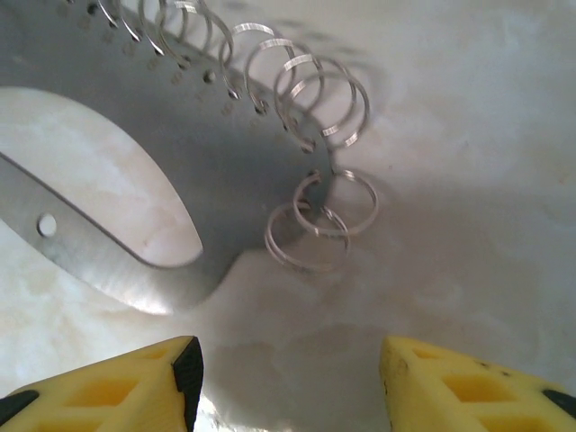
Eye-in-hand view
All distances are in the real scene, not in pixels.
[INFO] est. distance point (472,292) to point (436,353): 24 millimeters
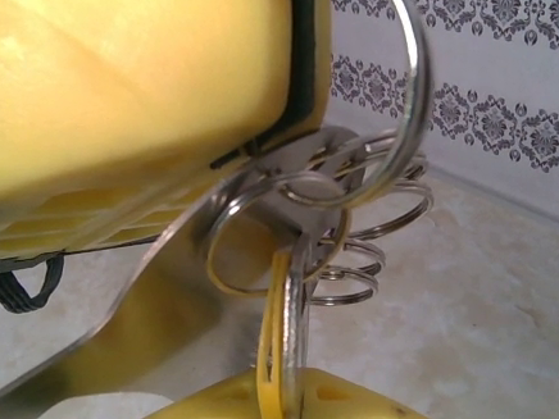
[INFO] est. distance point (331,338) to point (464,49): 345 millimeters
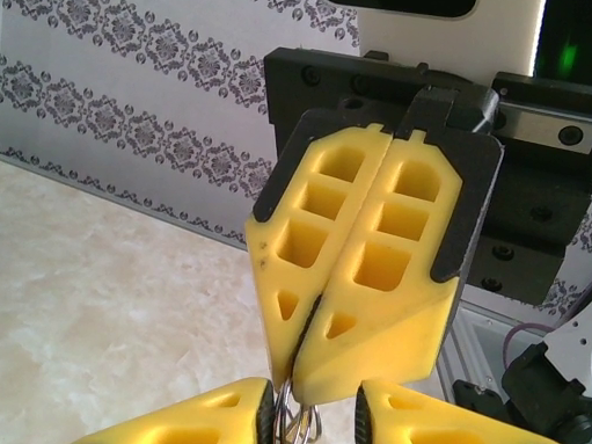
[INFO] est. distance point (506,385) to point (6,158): 729 millimeters
